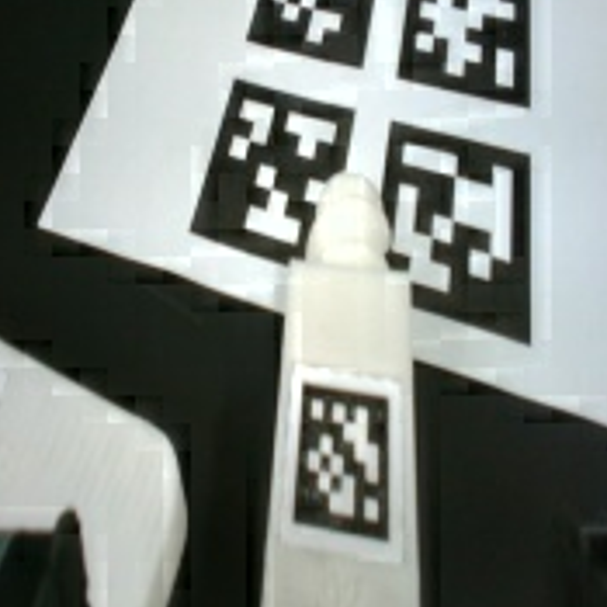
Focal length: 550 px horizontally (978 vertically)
Give me the depth of the point at (605,123).

Around 20.1 cm

Which is closer to the camera if you compare the point at (463,348) and the point at (442,57)?

The point at (463,348)

Determine the distance from the point at (605,123) to the point at (220,126).

Around 13.9 cm

When you look at this picture and think about how far things are from the camera, which would you say is nearer, the point at (459,383) or the point at (220,126)?

The point at (459,383)

What's the distance to the point at (289,15) from the camera position?

Around 22.6 cm

